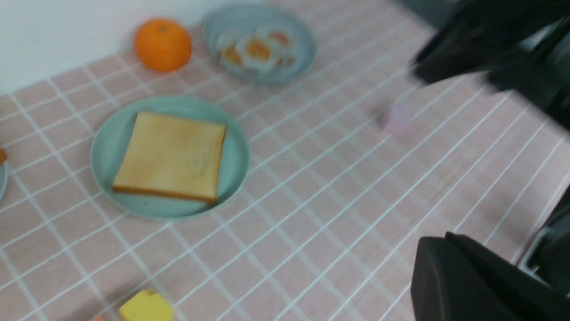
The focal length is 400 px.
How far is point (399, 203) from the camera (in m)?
0.580
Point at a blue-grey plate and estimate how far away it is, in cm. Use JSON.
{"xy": [155, 207], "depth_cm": 48.4}
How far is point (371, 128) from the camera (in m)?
0.662
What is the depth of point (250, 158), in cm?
56.6
